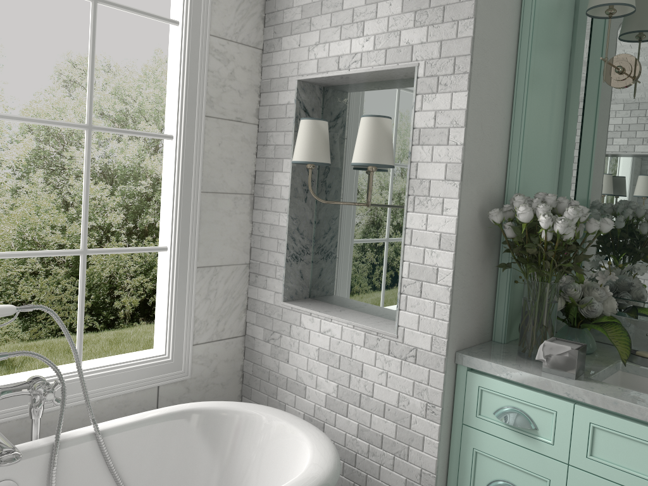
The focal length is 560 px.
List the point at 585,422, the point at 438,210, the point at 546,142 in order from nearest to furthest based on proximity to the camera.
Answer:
the point at 585,422 < the point at 438,210 < the point at 546,142

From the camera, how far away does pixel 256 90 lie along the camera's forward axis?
2.89m

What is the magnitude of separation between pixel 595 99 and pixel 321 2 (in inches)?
51.8

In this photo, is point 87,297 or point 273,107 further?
point 87,297

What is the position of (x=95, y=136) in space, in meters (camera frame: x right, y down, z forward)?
(-3.03, -1.10, 7.43)

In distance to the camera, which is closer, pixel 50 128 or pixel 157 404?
pixel 157 404

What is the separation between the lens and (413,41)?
2.25 m

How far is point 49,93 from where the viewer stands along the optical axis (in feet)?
22.9

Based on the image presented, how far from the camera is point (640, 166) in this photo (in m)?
2.40

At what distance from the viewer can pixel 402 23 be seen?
2282 millimetres

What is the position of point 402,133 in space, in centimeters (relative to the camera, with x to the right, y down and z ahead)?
(35, -38, 250)

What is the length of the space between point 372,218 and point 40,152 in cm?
579

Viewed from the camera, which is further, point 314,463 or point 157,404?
point 157,404

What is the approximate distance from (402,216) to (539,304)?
2.27 feet

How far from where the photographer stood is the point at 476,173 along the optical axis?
7.16 ft

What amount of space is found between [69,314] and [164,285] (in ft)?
18.1

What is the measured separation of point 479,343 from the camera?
2327mm

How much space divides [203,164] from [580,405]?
6.17ft

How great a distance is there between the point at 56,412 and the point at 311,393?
1.09 meters

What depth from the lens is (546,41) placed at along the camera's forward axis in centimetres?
239

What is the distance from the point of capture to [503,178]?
7.70 feet

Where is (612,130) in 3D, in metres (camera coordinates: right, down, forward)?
(1.27, -0.39, 2.47)

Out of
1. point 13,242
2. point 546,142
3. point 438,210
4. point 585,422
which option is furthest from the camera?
point 13,242
